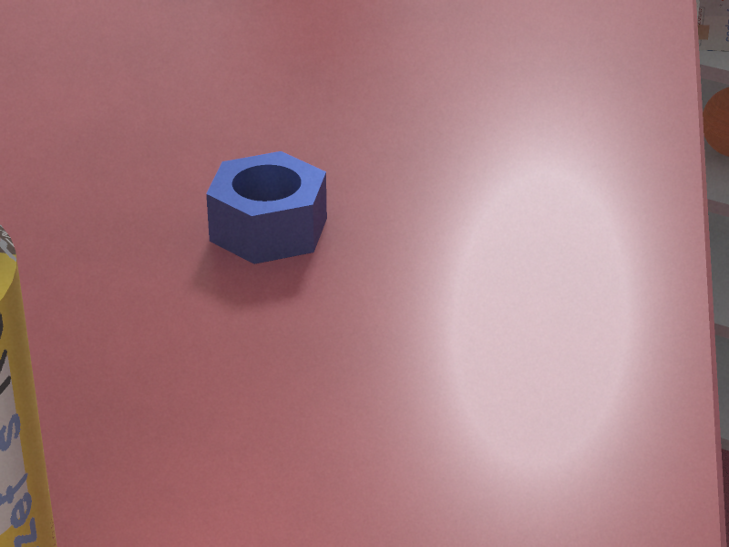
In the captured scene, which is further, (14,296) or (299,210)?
(299,210)

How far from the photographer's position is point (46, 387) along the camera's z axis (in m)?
0.572

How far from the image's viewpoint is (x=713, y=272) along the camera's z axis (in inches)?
75.85

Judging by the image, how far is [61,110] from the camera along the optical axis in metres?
0.719

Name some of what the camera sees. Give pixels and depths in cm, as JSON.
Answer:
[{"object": "nut", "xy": [267, 207], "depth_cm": 62.2}]

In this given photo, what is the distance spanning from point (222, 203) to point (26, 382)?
21.7 cm

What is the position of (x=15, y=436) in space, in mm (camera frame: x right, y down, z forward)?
(-81, 38, 413)

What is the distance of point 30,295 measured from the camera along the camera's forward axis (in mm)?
614

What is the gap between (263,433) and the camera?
0.553 meters

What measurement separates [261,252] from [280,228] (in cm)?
1.1

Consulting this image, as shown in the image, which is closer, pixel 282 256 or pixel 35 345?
pixel 35 345

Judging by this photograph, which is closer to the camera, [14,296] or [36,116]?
[14,296]

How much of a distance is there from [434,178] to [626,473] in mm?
177

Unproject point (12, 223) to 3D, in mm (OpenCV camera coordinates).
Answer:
(-128, -18, 651)

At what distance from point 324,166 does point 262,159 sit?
0.042 meters

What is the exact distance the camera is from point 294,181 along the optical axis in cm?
64.4

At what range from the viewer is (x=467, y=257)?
0.632 metres

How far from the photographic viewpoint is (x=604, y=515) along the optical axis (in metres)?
0.522
